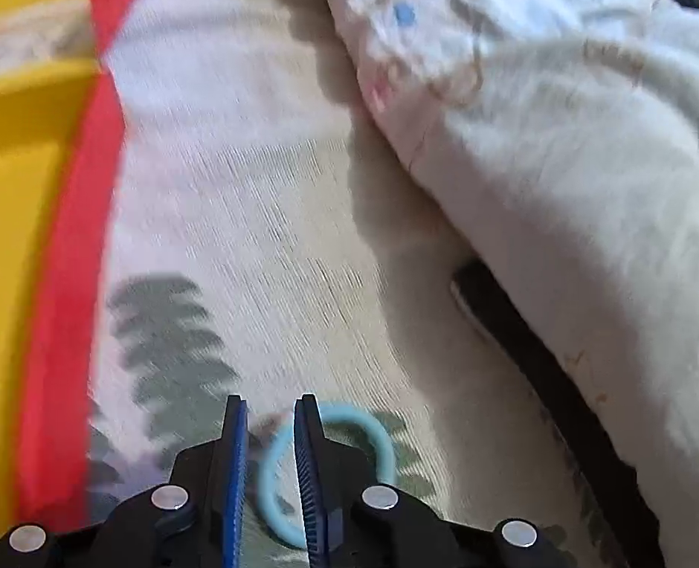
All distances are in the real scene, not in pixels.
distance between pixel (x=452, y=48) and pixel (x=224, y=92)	15.6 cm
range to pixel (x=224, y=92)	29.2 cm
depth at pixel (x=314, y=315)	22.7 cm
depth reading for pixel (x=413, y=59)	26.0 cm
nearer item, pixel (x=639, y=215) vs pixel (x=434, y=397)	pixel (x=639, y=215)
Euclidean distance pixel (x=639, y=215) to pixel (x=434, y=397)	12.9 cm
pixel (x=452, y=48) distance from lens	26.1 cm
